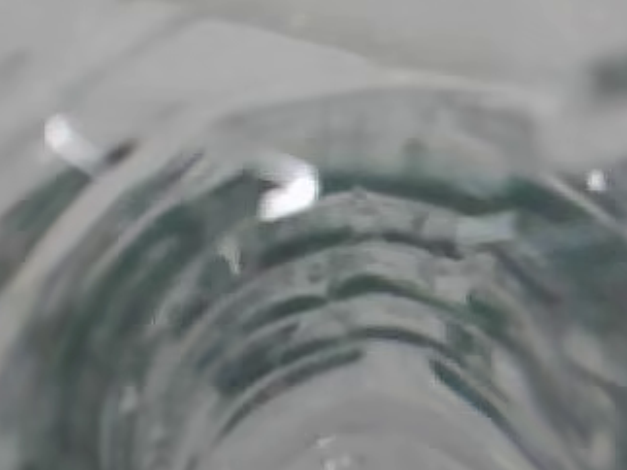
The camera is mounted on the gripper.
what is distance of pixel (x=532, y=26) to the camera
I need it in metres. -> 0.364 m
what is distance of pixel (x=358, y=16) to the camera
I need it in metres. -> 0.378 m
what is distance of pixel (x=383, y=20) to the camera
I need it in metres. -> 0.377 m
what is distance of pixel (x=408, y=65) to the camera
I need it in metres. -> 0.385 m
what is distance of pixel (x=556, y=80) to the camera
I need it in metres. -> 0.370 m
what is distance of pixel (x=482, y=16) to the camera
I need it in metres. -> 0.367 m
